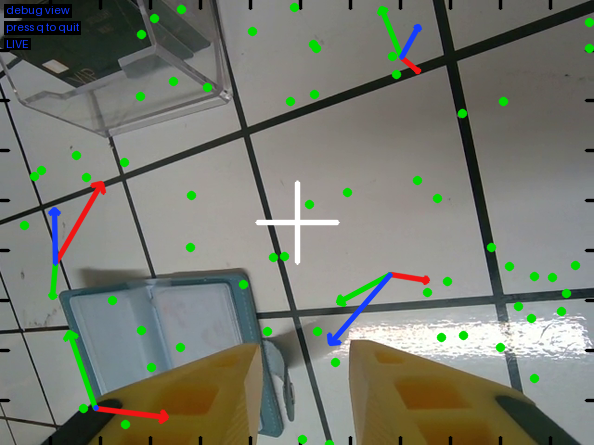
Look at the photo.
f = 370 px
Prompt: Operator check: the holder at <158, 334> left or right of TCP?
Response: Left

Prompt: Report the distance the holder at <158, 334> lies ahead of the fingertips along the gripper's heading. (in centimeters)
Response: 11.6 centimeters

